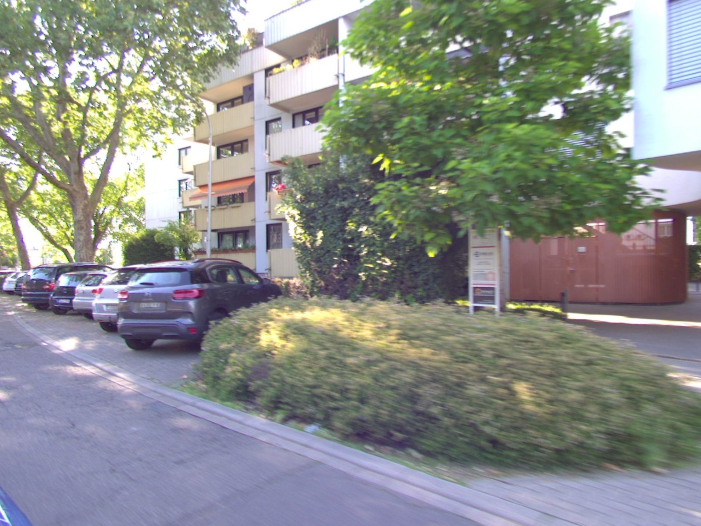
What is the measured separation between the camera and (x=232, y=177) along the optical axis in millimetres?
26338

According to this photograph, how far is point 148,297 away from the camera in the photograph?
25.7ft

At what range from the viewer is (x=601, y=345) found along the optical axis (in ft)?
16.1

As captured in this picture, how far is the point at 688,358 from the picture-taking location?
282 inches

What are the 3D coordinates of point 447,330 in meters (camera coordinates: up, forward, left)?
(-0.73, 5.07, -1.08)

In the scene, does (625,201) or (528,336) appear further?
(625,201)

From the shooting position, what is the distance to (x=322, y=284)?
13731 mm

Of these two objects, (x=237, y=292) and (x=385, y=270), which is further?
(x=385, y=270)

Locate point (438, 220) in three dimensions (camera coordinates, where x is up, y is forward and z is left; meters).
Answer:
(0.78, 8.57, -1.66)

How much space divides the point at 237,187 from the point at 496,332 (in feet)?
76.4

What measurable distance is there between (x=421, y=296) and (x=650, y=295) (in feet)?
24.5

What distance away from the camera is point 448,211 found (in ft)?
27.6

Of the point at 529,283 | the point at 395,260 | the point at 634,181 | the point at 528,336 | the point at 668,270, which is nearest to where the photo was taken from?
the point at 528,336

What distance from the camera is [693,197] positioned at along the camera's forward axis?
39.6 feet

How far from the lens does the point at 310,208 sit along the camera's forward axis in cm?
1408

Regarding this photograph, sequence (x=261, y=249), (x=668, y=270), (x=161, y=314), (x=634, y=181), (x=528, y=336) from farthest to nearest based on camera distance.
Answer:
(x=261, y=249) > (x=668, y=270) > (x=634, y=181) > (x=161, y=314) > (x=528, y=336)

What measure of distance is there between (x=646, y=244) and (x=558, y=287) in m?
2.73

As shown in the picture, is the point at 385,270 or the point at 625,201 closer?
the point at 625,201

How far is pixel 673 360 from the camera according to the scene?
725 cm

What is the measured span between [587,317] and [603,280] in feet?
9.21

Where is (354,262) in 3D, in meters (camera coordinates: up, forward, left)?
(0.01, 13.57, -0.11)

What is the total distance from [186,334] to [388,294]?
222 inches

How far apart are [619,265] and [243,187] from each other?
19.0 meters
